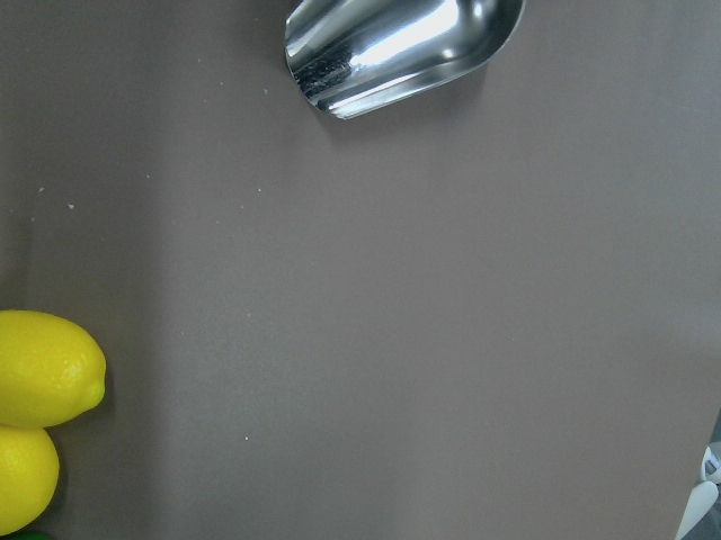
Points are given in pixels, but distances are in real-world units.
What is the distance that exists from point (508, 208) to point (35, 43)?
317mm

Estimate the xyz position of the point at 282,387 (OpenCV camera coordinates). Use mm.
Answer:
(-57, 85, 372)

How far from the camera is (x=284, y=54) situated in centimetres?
32.8

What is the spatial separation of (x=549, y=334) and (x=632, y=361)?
3.00 inches

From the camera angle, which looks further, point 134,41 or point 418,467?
point 418,467

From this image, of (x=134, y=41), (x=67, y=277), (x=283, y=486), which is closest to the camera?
(x=134, y=41)

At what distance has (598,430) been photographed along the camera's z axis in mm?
417

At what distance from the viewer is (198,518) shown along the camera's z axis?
1.255ft

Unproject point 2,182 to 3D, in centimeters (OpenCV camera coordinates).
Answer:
(-22.2, -5.3, 32.0)

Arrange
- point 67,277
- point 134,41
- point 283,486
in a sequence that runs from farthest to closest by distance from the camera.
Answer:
point 283,486 → point 67,277 → point 134,41

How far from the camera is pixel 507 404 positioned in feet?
1.313

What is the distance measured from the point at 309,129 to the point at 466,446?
0.263 metres

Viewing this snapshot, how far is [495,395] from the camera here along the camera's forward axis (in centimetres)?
39.7

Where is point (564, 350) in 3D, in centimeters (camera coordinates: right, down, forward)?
(15.5, 6.3, 39.8)

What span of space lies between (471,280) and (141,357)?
0.772 feet

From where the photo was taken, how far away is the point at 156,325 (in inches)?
13.81

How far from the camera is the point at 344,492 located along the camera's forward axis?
39.5 centimetres

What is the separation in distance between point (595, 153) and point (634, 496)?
0.288 m

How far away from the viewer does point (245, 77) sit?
32.7cm

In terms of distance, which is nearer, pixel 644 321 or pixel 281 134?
pixel 281 134

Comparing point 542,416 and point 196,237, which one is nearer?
point 196,237

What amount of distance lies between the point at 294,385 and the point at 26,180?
0.217m

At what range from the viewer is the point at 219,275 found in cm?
35.0
